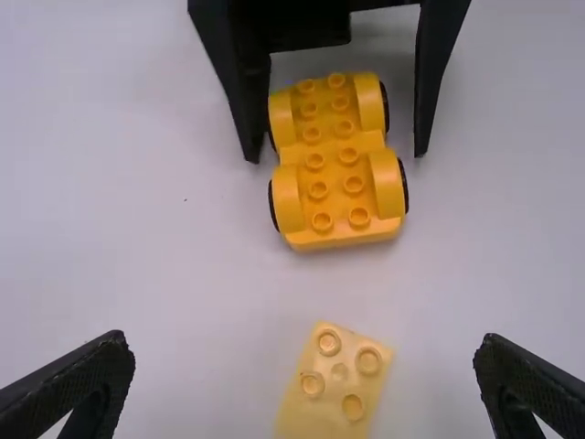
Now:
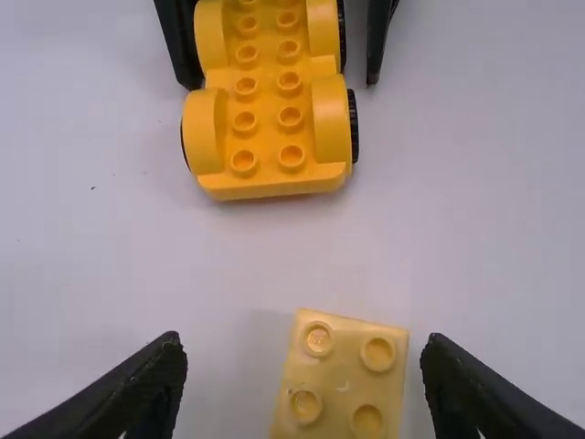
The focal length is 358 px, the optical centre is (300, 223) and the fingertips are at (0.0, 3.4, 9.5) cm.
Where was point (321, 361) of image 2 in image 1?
[326, 358]
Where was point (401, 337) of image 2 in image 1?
[388, 351]
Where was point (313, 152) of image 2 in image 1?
[376, 211]
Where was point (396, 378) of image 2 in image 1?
[379, 379]
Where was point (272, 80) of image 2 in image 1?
[335, 154]
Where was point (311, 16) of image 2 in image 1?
[361, 101]
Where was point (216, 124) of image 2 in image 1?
[299, 194]
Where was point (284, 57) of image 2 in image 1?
[342, 134]
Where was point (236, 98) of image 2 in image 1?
[308, 170]
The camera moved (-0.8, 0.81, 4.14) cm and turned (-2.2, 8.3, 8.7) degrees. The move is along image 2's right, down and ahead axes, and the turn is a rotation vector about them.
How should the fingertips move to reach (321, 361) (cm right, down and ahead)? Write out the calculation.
Same point in image 1: (326, 358)
Lens distortion: small
With the camera's turn undone = (326, 358) rotated by (2.2, -8.3, -8.7) degrees = (293, 341)
Parallax in x = 293 - 321 = -28 px
Pixels from centre = 293 - 300 = -7 px
Depth = (focal length · move right - pixels from centre · move ahead) / parallax = (358 · (-0.8) - (-7) · 4.14) / (-28) = (-286.4 - (-28.98)) / (-28) = -257.42 / (-28) = 9.2 cm
Right of the camera = (x - centre x) · depth / focal length = (321 - 300) · 9.2 / 358 = 0.5 cm
Down from the camera = (y - centre y) · depth / focal length = (361 - 223) · 9.2 / 358 = 3.5 cm
Offset = (right, down, depth) - fingertips = (0.5, 3.5, 9.2) - (0.0, 3.4, 9.5) = (0.5, 0.1, -0.3) cm
Would closing now pinch that exact spot? yes
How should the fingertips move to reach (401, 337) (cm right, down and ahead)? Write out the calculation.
Same point in image 1: (388, 351)
Lens distortion: small
With the camera's turn undone = (388, 351) rotated by (2.2, -8.3, -8.7) degrees = (350, 322)
Parallax in x = 350 - 401 = -51 px
Pixels from centre = 350 - 300 = 50 px
Depth = (focal length · move right - pixels from centre · move ahead) / parallax = (358 · (-0.8) - 50 · 4.14) / (-51) = (-286.4 - 207) / (-51) = -493.4 / (-51) = 9.7 cm
Right of the camera = (x - centre x) · depth / focal length = (401 - 300) · 9.7 / 358 = 2.7 cm
Down from the camera = (y - centre y) · depth / focal length = (337 - 223) · 9.7 / 358 = 3.1 cm
Offset = (right, down, depth) - fingertips = (2.7, 3.1, 9.7) - (0.0, 3.4, 9.5) = (2.7, -0.3, 0.2) cm
Would closing now pinch that exact spot? maybe
